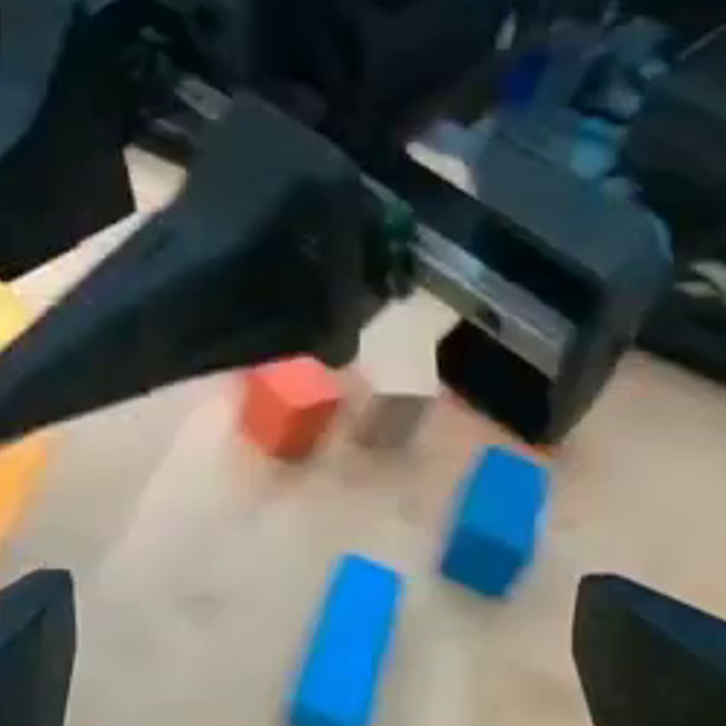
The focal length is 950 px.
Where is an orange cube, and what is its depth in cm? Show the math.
Location: (294, 387)
Endpoints: (242, 409), (335, 409)
Span in the image = 335 - 242 = 93 px
True span: about 4.1 cm
Distance from the camera = focal length * true span / span in the image = 950 * 4.1 / 93 = 41.9 cm
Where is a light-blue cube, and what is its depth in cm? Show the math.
Location: (506, 486)
Endpoints: (456, 510), (536, 534)
Span in the image = sqrt((536 - 456)^2 + (534 - 510)^2) = 84 px
True span: about 3.4 cm
Distance from the camera = focal length * true span / span in the image = 950 * 3.4 / 84 = 38.5 cm
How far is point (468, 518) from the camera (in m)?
0.377
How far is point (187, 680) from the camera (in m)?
0.319
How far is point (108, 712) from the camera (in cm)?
30.3
